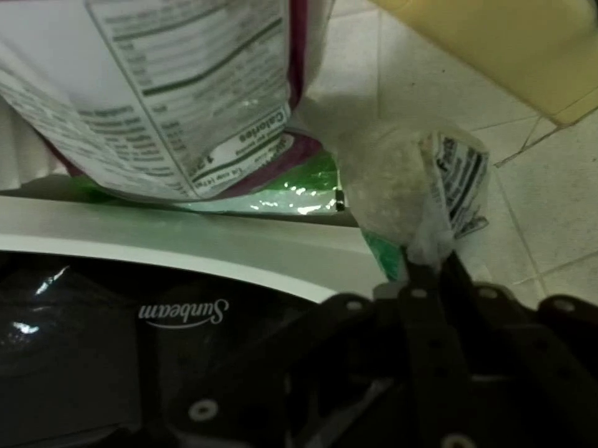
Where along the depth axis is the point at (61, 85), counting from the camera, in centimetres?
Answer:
Looks like 12.3 cm.
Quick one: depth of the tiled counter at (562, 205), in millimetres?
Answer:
282 mm or so.
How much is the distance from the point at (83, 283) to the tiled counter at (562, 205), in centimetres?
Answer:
Estimated: 28.3 cm.
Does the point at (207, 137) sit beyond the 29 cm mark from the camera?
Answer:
no
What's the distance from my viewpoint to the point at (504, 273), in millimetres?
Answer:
The camera is 308 mm from the point at (504, 273).
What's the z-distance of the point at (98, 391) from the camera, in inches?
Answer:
Around 9.2 in.
